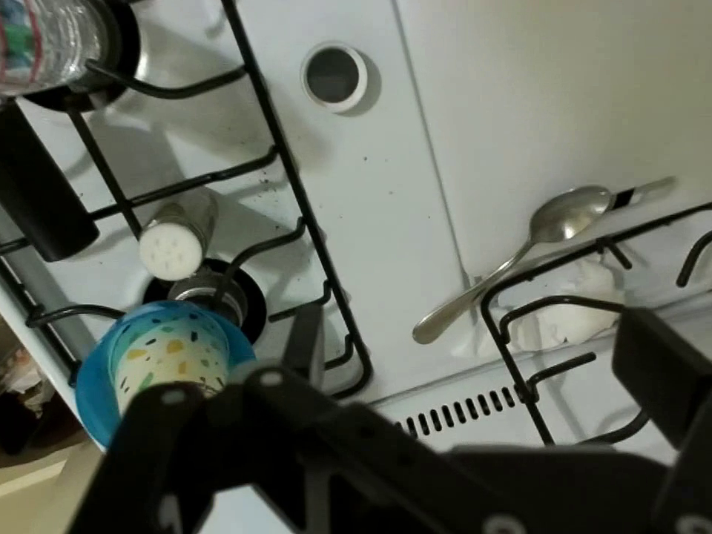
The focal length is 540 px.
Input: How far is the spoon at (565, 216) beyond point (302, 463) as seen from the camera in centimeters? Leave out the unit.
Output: 30.6
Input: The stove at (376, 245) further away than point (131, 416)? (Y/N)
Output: Y.
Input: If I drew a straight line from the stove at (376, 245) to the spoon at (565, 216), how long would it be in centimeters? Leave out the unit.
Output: 14.4
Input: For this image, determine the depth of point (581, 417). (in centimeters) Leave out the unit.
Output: 48.0
